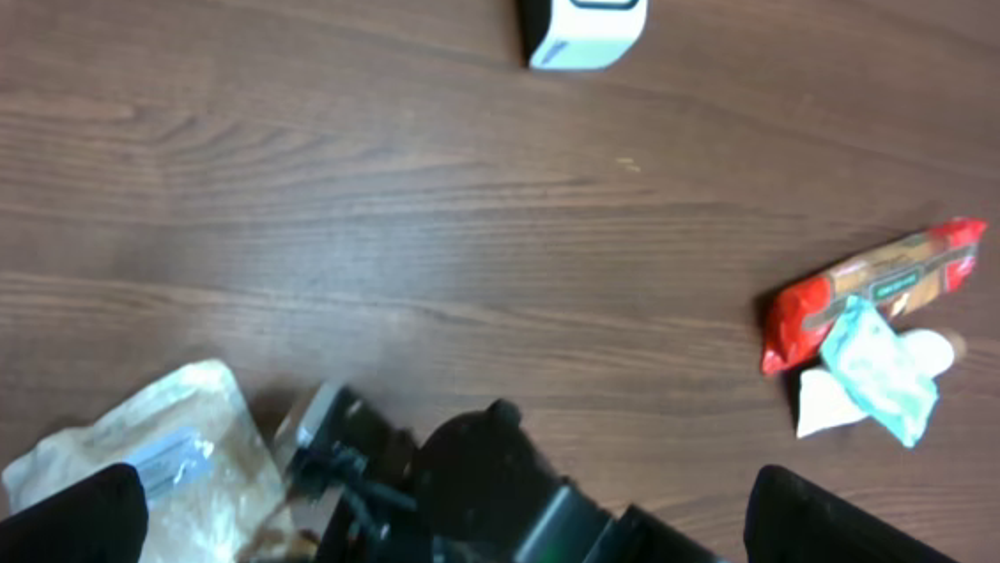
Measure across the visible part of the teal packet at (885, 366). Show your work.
Physical size ~ 6.9 cm
Opposite edges: (849, 396), (906, 351)
Apparent size = sqrt((906 - 849)**2 + (396 - 351)**2) = 73 px
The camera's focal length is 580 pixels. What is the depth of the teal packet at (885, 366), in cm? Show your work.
Distance = focal length * physical size / apparent size = 580 * 6.9 / 73 = 54.8 cm
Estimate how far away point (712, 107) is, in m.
0.57
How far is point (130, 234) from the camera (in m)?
0.39
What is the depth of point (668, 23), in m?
0.56
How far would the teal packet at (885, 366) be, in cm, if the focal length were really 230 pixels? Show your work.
Distance = focal length * physical size / apparent size = 230 * 6.9 / 73 = 21.7 cm
